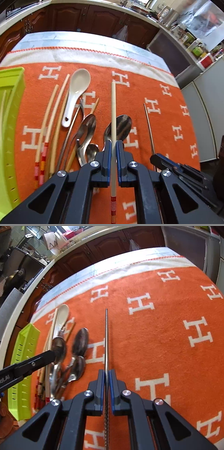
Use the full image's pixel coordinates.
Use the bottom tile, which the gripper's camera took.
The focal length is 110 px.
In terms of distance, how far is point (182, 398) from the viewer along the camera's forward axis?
0.094 metres

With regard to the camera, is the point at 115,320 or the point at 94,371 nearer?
the point at 94,371

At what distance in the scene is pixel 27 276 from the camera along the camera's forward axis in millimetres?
641

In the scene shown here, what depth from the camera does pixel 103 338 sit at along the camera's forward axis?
17.9cm

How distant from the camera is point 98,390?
7.9cm

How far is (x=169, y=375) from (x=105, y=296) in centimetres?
19.8

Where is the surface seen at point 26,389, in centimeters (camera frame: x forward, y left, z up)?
(18.5, 22.9, -13.5)

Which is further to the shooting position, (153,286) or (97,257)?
(97,257)

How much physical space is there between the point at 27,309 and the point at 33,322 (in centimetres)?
22.1

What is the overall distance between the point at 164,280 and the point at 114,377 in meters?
0.218

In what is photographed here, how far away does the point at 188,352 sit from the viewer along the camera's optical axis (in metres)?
0.116

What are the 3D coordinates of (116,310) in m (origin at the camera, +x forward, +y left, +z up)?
(0.194, -0.009, 0.051)

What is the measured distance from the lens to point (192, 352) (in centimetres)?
11.3

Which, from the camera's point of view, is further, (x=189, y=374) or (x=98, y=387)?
(x=189, y=374)

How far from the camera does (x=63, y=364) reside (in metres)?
0.190

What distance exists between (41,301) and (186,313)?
586mm

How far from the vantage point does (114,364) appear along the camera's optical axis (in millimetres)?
151

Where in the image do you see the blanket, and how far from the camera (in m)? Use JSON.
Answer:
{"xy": [166, 329], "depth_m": 0.143}
